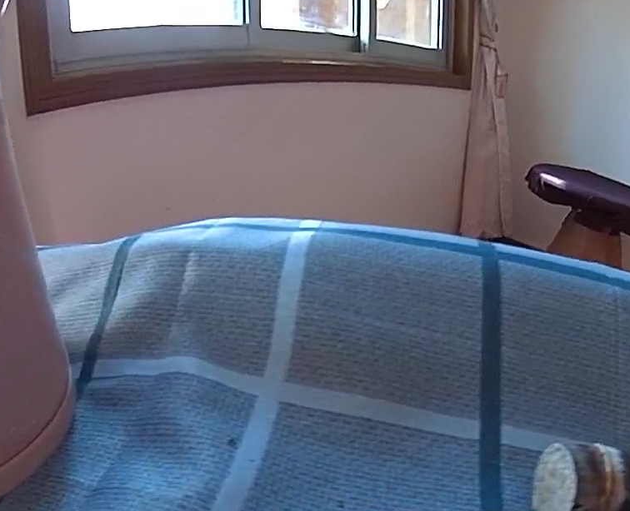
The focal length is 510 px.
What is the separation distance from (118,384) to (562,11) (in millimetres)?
2527

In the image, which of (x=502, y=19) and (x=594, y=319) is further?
(x=502, y=19)

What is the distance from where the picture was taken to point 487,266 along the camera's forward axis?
0.266 metres

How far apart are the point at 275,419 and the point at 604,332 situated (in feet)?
0.595

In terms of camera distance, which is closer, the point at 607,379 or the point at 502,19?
the point at 607,379

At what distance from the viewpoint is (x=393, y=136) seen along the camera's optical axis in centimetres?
178.1

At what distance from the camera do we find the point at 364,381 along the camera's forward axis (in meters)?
0.229

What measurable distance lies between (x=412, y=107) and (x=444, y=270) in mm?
1696

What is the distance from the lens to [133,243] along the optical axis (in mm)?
289

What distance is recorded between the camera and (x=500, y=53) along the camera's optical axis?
2.254 metres

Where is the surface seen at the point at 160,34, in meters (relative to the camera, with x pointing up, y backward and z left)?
(0.521, -1.052, 0.324)

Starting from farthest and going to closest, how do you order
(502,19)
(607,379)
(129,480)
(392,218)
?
(502,19) > (392,218) > (607,379) > (129,480)

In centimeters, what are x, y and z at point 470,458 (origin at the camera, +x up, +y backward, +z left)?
(-8.5, -20.4, -7.1)

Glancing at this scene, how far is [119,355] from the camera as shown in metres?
0.244

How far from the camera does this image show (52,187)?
89.6 centimetres

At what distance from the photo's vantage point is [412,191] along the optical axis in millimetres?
1970

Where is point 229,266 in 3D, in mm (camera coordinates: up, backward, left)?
(-6, -264, 44)

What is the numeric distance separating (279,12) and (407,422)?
4.605 ft

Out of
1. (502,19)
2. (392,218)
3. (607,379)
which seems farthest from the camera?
(502,19)

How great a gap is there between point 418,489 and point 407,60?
188.4 cm

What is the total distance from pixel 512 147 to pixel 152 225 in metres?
1.898

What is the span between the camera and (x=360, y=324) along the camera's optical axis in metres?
0.244

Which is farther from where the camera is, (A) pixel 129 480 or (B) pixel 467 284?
(B) pixel 467 284
